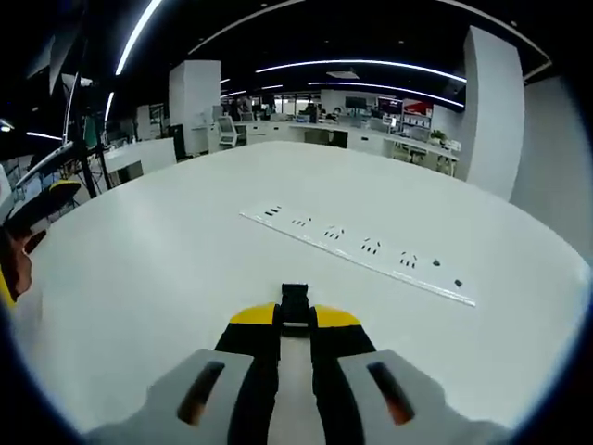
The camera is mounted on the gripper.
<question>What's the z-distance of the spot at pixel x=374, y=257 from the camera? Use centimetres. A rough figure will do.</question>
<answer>~18cm</answer>
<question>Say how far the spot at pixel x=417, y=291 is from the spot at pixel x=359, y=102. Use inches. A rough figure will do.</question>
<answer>~200in</answer>
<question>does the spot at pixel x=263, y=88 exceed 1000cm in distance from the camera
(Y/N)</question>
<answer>N</answer>
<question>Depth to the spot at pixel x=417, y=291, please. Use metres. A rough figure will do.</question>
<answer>~0.14m</answer>
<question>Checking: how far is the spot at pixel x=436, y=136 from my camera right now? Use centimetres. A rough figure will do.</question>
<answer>~316cm</answer>
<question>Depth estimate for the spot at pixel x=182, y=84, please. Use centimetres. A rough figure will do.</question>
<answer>~300cm</answer>
